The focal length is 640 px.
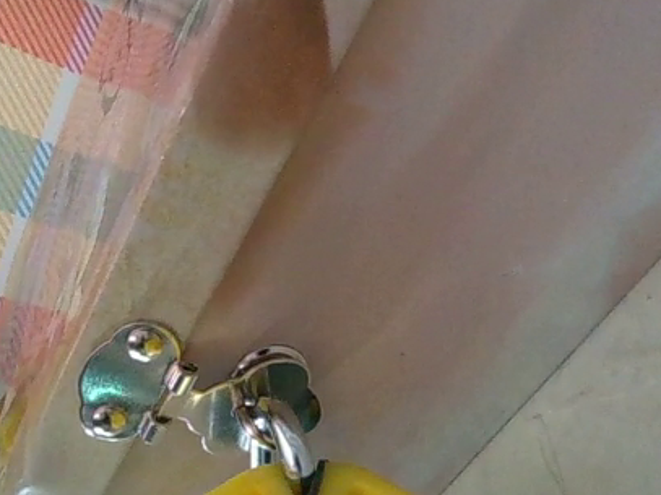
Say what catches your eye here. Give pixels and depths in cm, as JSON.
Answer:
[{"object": "small silvery hasp", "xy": [133, 382], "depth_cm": 9.3}, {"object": "padlock", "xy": [285, 437], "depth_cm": 9.0}, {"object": "pink tin", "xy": [483, 145], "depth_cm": 9.0}]

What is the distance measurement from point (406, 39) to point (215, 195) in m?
0.030

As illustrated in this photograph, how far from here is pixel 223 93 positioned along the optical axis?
0.074 meters

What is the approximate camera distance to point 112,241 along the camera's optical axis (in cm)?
9.0

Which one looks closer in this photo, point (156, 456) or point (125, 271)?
point (125, 271)

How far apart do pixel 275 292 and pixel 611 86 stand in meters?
0.055

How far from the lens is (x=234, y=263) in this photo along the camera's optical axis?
8.8cm

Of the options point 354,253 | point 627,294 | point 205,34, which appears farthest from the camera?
point 627,294

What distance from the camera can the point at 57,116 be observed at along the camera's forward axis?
695 millimetres

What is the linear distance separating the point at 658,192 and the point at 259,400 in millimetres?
71

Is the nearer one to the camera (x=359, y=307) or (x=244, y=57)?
(x=244, y=57)

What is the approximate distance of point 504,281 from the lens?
0.106 meters

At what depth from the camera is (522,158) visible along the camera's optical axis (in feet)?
0.305

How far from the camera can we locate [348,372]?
0.107m

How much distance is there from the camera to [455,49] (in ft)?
0.262

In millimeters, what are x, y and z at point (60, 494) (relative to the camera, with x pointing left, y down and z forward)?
(46, 43, 106)

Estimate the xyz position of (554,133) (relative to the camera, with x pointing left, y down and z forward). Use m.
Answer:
(-0.032, -0.016, 0.092)
